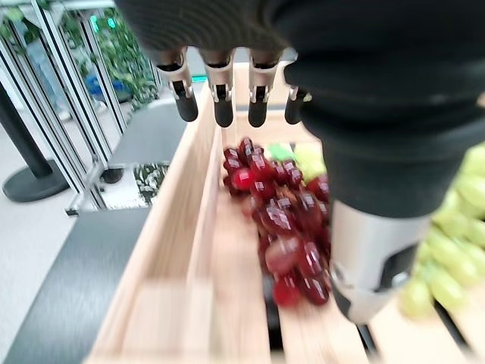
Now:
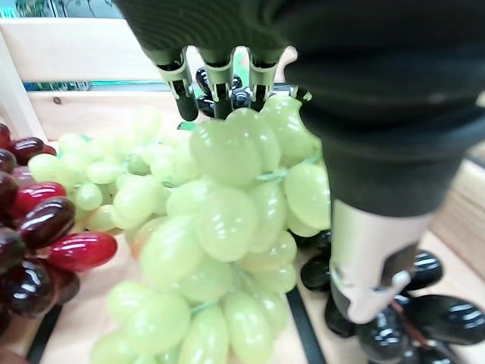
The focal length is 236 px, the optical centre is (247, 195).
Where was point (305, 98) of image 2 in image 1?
on the gripper
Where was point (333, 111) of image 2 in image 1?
on the gripper
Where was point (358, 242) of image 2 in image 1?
on the gripper
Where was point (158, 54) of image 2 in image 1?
on the gripper
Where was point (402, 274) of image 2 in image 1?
on the gripper
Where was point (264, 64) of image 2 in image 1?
on the gripper
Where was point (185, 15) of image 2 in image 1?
on the gripper
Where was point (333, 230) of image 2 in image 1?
on the gripper
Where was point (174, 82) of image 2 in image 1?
on the gripper
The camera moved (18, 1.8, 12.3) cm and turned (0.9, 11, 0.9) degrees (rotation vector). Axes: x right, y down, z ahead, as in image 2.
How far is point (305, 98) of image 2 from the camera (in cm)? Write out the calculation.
Same point in image 1: it moves with the camera, so can't triangulate
Estimated depth ≈ 15.2 cm
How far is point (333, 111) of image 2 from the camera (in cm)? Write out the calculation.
Same point in image 1: it moves with the camera, so can't triangulate
Estimated depth ≈ 5.8 cm
